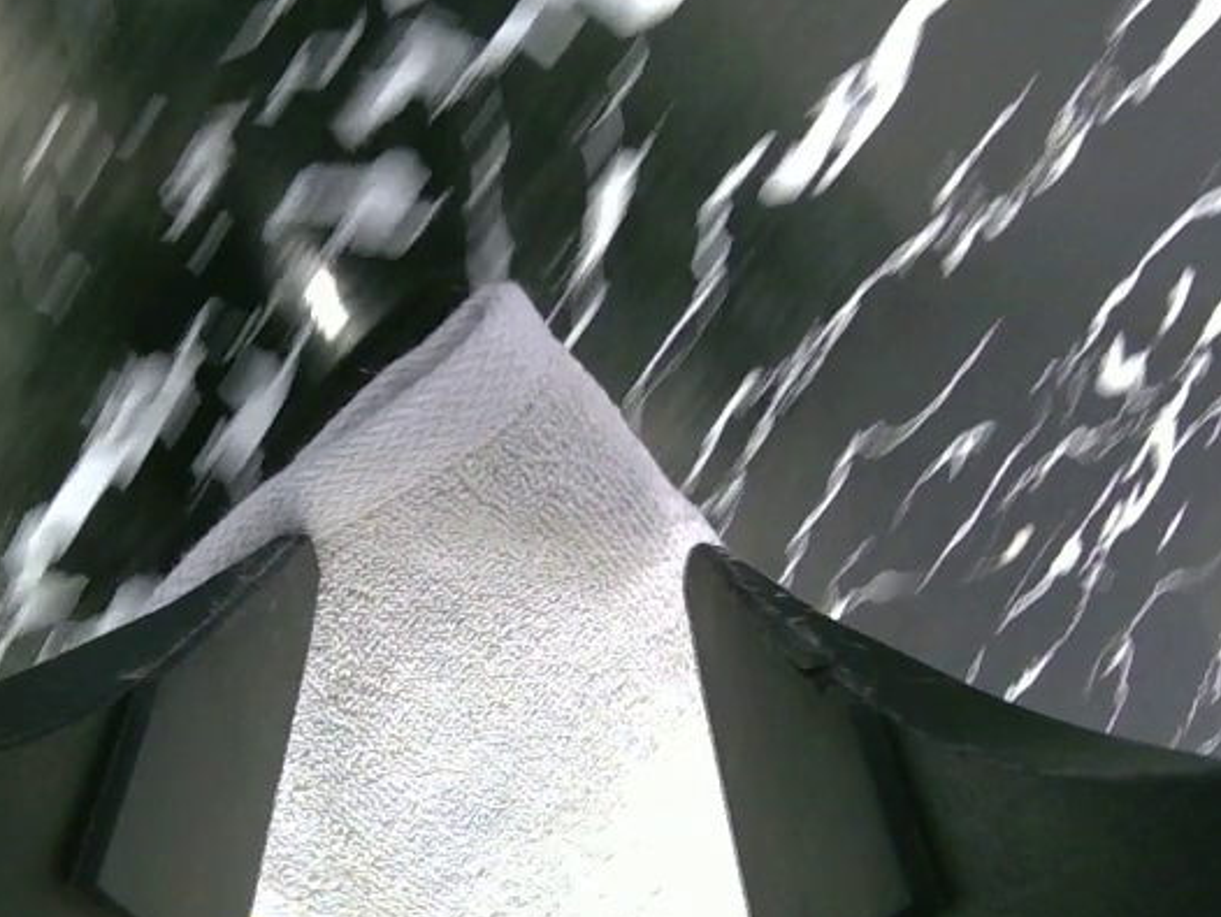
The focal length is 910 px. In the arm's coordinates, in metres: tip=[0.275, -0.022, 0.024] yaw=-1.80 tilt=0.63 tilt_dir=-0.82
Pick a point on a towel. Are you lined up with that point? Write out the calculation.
Towel: at (497, 829)
Where the gripper would land if lowered vertically: (477, 547)
Offset right in the image ≈ 0.004 m
Offset up in the image ≈ -0.064 m
Image right, in the arm's axes = (cos(yaw), sin(yaw)) = (cos(-1.80), sin(-1.80)) = (-0.227, -0.974)
Image up, in the arm's axes = (-sin(yaw), cos(yaw)) = (0.974, -0.227)
Move = offset right × image right + offset up × image up = 0.004 × (-0.227, -0.974) + (-0.064) × (0.974, -0.227) = (-0.063, 0.011) m
Target = tip + move = (0.275, -0.022) + (-0.063, 0.011) = (0.212, -0.011) m
Distance to move = √((-0.063)² + 0.011²) = 0.064 m
Lined up (within 0.02 m)? 0.064 ≥ 0.02, so no
